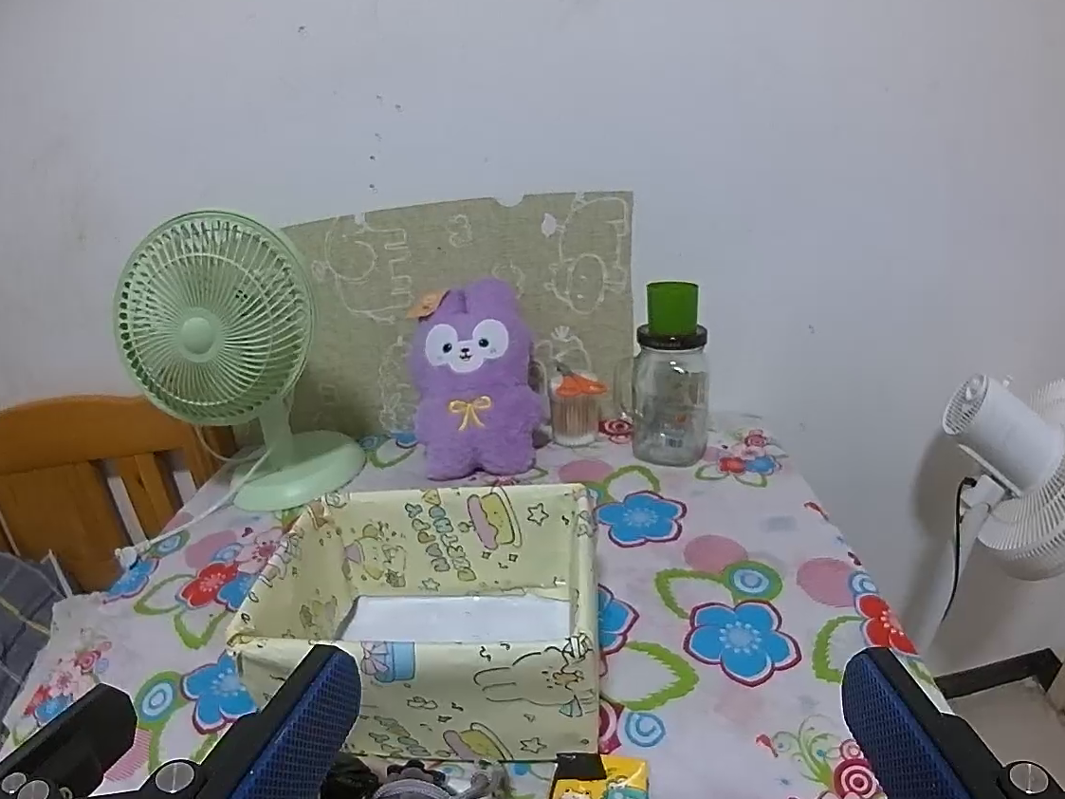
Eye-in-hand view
### The green fan near 211,299 doesn't move. Which way, right or left, does the yellow-green cartoon-print box near 432,702 need to travel in the image to reach it?
left

### Horizontal position check: is the white fan near 1059,457 right or left of the green fan near 211,299 in the image?
right

### Which direction, right or left, gets the white fan near 1059,457 over to the purple plush?
left

### With respect to the picture, does the purple plush head down or up to reach the yellow-green cartoon-print box near 432,702?
down

### Does the width of the purple plush fall short of 18 cm?
yes

### With the purple plush as the destination, does the yellow-green cartoon-print box near 432,702 travel closer to the camera or farther from the camera?
farther

### Where is the white fan near 1059,457 vertically in the frame compared to the yellow-green cartoon-print box near 432,702, up or down?
up

